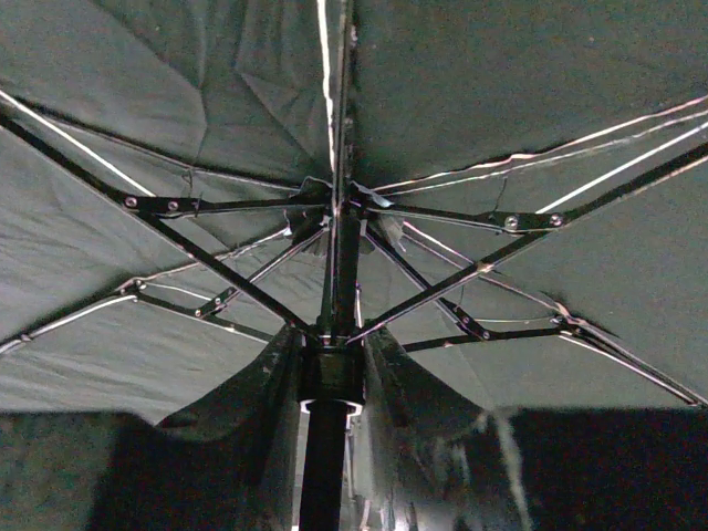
how far away is the point at (42,243) from the camera in this shot
Answer in inches. Answer: 8.4
Not the pixel distance, the real one: how far is the point at (547,101) from the point at (42,243)? Answer in inches. Answer: 8.7
Depth to the point at (353,62), please. Answer in inches. Answer: 6.4
How far apart, point to point, are the point at (353,62) and the point at (170,127)? Answer in inches. Answer: 2.8
Give me the range from the camera to the point at (200,136). Answer in inches. Answer: 7.1
